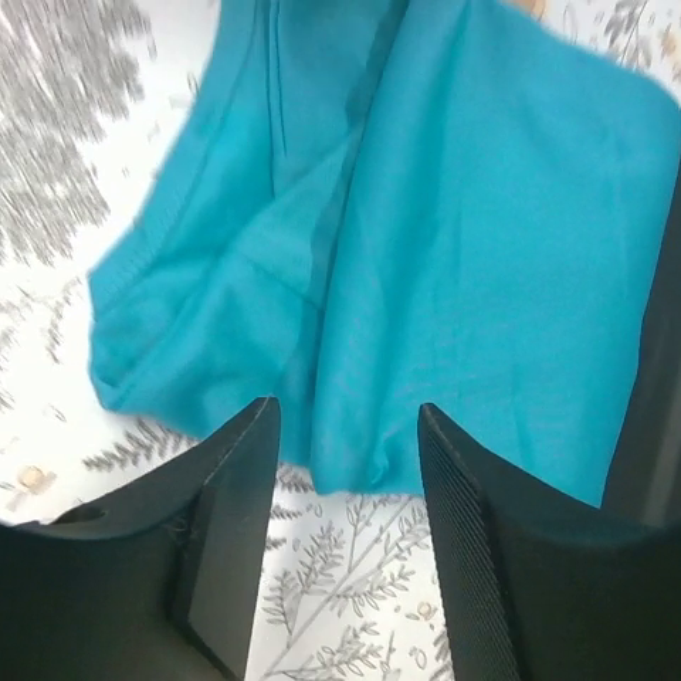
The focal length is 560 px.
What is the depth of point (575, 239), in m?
0.238
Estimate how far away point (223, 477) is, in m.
0.092
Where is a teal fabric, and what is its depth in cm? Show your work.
Pixel: (406, 209)
Opposite edges: (152, 194), (647, 295)
Size in the image = √((647 − 152)² + (295 − 194)²) = 505 px
True size ≈ 21.3 cm
Distance = focal length × true size / size in the image = 560 × 21.3 / 505 = 23.6 cm
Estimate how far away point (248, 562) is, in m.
0.112
